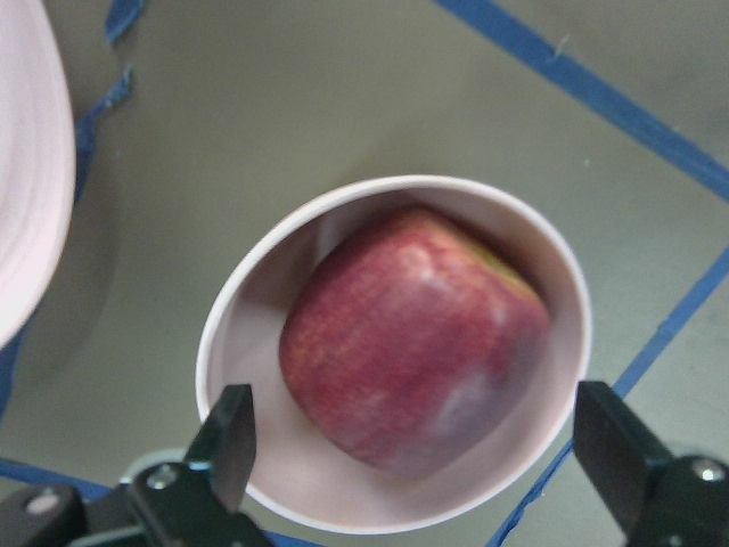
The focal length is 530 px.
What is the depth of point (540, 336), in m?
0.17
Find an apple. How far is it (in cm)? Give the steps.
Pixel: (414, 335)
Endpoints: (326, 437), (491, 251)
Size in the image = √((491 - 326)² + (437 - 251)²) = 249 px
Physical size ≈ 7.6 cm
Distance = focal length · physical size / size in the image = 530 · 7.6 / 249 = 16.2 cm
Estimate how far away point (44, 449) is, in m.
0.22
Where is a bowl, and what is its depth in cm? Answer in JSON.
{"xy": [304, 479], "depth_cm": 18.3}
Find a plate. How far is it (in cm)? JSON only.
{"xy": [37, 125], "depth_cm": 15.7}
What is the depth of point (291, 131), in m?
0.18
